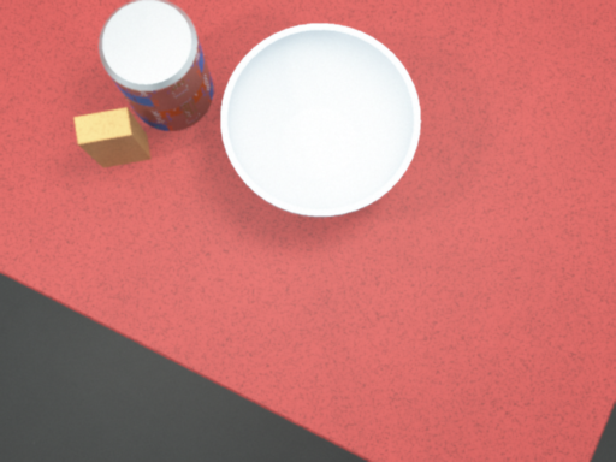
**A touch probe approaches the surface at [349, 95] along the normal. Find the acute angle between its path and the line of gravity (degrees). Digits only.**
45

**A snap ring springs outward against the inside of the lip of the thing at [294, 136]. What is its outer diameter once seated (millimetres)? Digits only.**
148

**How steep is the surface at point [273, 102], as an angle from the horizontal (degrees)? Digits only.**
46

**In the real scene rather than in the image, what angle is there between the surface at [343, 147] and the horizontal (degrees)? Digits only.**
0

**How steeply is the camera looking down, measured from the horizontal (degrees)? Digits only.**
81

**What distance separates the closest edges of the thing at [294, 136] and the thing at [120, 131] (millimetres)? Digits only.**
70

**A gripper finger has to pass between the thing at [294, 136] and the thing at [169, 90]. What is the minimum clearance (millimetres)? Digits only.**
23

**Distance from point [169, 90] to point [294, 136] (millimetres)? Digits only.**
133

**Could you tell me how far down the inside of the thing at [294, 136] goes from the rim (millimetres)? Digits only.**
70

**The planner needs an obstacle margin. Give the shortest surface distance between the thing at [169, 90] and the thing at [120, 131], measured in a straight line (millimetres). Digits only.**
7

